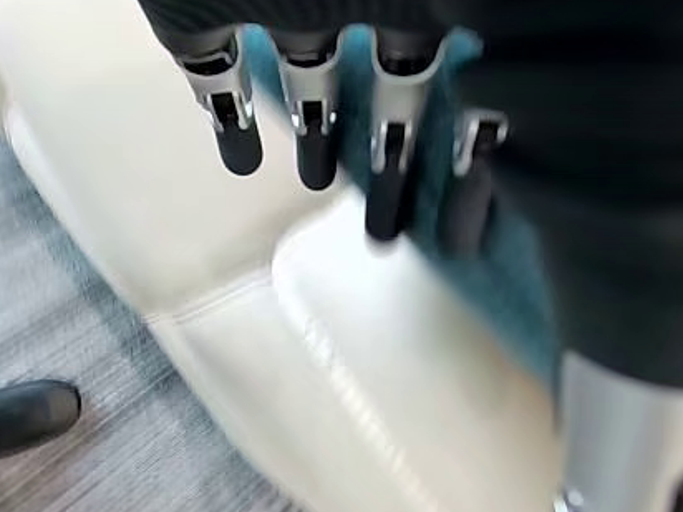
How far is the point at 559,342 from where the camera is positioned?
2.96 inches

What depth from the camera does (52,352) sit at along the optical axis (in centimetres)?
59.6

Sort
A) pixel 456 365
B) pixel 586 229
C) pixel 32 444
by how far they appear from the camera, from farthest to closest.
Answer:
1. pixel 32 444
2. pixel 456 365
3. pixel 586 229

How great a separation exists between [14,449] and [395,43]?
1.996 ft

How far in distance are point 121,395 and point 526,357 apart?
1.821 feet

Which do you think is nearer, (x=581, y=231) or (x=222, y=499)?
(x=581, y=231)

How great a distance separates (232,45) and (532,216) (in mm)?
85

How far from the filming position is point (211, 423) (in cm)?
62.1

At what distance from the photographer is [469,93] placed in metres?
0.065

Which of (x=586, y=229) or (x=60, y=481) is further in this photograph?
(x=60, y=481)

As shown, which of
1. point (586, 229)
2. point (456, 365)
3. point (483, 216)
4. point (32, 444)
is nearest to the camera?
point (586, 229)

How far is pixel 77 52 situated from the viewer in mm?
292

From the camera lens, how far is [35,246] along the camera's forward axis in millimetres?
615

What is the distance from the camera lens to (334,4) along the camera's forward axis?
0.080 metres

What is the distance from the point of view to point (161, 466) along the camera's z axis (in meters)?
0.602

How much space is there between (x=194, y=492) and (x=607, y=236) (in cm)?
64.0

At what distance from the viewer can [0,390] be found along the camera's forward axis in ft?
1.870

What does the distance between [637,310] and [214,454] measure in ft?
2.050

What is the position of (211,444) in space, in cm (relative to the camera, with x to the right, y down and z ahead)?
(-14.8, 21.9, 61.7)

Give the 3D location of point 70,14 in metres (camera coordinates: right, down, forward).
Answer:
(-0.137, -0.124, 0.284)

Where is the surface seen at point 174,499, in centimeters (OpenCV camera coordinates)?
(-18.3, 27.2, 59.9)

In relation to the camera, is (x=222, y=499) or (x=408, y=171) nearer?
(x=408, y=171)

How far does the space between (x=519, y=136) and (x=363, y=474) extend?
21.1 cm
